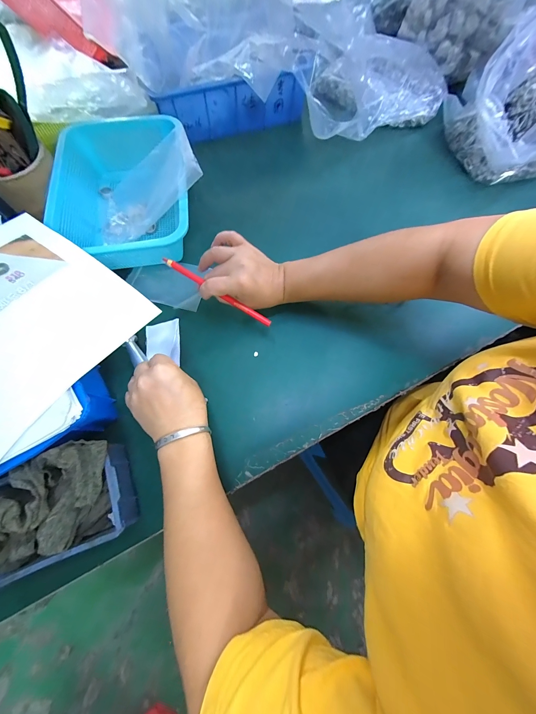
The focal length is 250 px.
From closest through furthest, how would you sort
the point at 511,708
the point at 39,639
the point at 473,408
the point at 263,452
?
the point at 511,708 < the point at 473,408 < the point at 263,452 < the point at 39,639

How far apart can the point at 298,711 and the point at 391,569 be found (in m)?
0.091

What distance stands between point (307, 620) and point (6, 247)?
3.789 feet

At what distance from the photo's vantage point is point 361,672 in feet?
0.513

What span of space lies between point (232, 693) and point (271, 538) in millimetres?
694

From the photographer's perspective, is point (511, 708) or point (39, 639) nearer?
point (511, 708)

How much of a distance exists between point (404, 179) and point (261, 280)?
372 mm

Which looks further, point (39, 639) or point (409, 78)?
point (39, 639)

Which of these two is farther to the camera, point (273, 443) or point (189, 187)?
point (189, 187)

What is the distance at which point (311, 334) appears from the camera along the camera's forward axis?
37.6 centimetres

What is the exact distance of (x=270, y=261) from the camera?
0.345 meters

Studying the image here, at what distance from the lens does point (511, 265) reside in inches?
8.07

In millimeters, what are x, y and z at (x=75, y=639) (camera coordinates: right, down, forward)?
(-650, 957, 859)

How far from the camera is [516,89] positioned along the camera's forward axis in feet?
1.280

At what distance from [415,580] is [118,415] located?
1.134 ft

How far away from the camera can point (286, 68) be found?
1.427 ft

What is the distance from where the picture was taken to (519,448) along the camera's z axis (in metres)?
0.167

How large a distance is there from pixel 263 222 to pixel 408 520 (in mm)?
470

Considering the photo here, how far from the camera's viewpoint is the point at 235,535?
0.792 ft

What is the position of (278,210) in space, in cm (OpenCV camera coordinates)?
(1.9, -26.6, 46.1)

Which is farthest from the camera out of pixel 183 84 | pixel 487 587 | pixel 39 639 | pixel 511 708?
pixel 39 639

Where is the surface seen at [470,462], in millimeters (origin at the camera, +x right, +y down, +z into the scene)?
(156, 81, 195)

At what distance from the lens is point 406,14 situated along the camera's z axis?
491 mm
